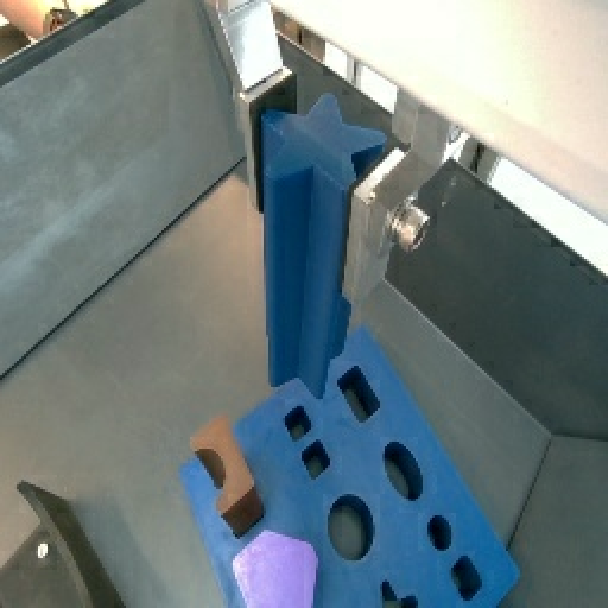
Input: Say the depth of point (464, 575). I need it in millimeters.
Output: 350 millimeters.
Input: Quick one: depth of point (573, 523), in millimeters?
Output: 352 millimeters.
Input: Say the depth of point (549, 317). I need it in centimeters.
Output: 37.8 centimeters.
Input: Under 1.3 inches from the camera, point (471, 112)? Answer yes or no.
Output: No.
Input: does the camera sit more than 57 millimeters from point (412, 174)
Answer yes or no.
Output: Yes.
